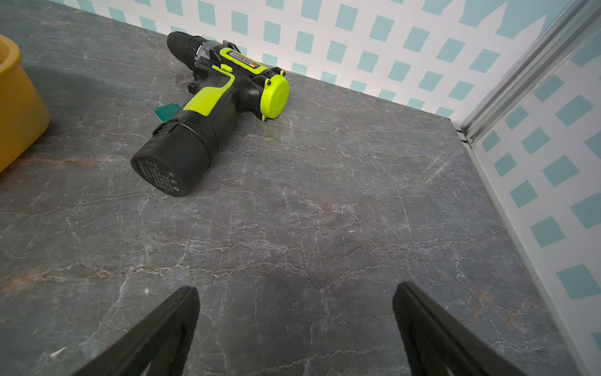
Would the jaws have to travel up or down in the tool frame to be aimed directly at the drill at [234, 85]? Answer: Move up.
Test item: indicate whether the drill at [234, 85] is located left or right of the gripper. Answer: Left.
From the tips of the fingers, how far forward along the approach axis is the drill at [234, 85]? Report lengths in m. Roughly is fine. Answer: About 0.20 meters along the axis.
